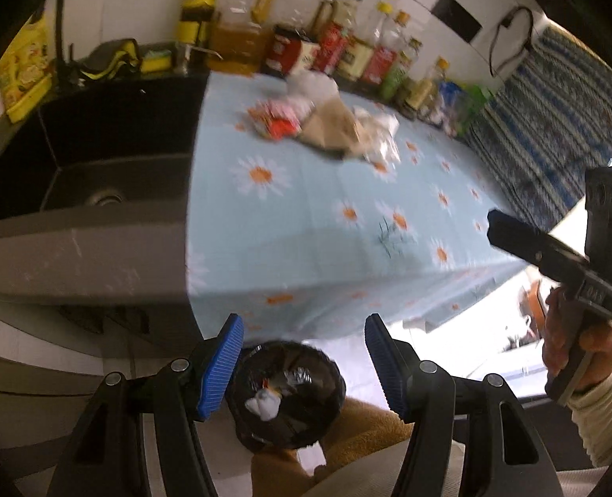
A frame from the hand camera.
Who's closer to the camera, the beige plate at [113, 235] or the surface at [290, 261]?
Not in this picture.
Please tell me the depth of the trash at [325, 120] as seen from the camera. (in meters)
0.281 metres.
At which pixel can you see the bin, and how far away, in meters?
[285, 396], 0.539 metres
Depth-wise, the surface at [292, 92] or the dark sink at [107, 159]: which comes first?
The surface at [292, 92].
